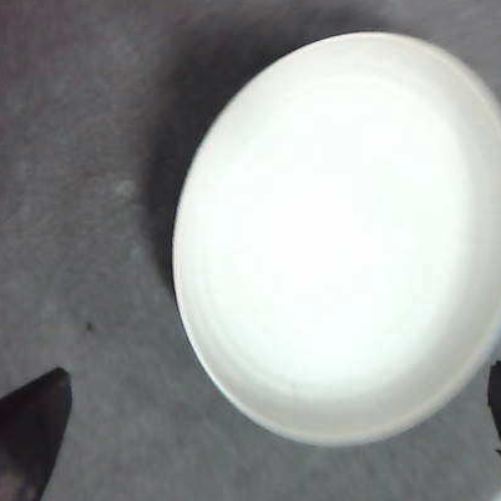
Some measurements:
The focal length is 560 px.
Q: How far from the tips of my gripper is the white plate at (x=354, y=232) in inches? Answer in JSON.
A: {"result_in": 7.7}
